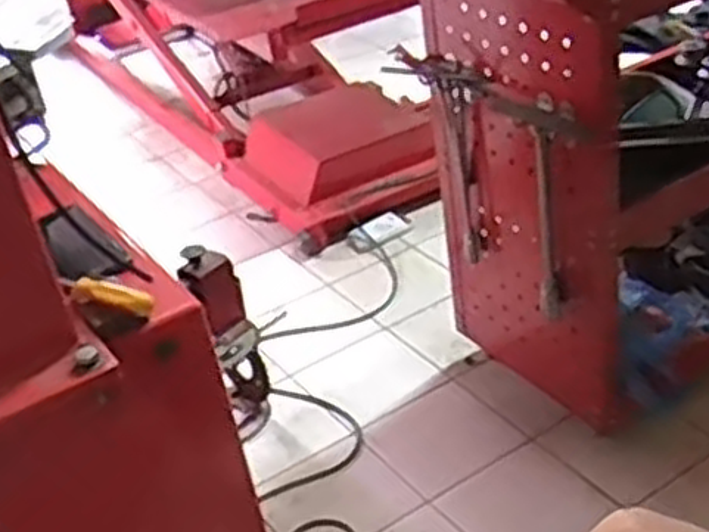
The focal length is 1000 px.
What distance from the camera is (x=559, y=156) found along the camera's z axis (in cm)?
126.0

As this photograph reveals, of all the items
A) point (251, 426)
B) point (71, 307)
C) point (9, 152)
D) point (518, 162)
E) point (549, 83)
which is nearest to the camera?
point (9, 152)

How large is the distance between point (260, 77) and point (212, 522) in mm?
1787

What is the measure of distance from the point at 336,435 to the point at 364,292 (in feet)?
1.431

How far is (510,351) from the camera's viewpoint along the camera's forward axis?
5.304 feet

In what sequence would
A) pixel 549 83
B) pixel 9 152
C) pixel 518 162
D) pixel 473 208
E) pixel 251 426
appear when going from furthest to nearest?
pixel 251 426 > pixel 473 208 > pixel 518 162 > pixel 549 83 > pixel 9 152

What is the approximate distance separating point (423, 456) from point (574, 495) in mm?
248

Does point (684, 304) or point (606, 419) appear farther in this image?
point (684, 304)

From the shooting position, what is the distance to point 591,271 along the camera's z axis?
1.337 meters

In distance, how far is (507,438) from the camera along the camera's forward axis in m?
1.586

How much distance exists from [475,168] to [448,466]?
458 mm

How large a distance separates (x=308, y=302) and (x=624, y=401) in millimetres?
670

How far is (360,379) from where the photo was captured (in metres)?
1.764

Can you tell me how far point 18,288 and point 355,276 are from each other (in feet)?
3.997

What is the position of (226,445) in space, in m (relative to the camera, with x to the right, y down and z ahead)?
(-0.140, 0.200, 1.121)

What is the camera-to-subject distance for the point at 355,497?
1502 millimetres

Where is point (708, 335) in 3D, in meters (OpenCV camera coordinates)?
(0.568, 0.111, 1.565)

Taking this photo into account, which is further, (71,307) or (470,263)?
(470,263)

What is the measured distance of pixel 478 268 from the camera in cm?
157.1

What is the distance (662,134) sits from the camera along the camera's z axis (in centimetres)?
143.5

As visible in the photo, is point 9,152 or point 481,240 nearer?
point 9,152

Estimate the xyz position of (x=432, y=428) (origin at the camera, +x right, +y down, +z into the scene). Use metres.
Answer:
(0.130, 0.267, 1.637)

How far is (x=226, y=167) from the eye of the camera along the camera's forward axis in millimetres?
2511
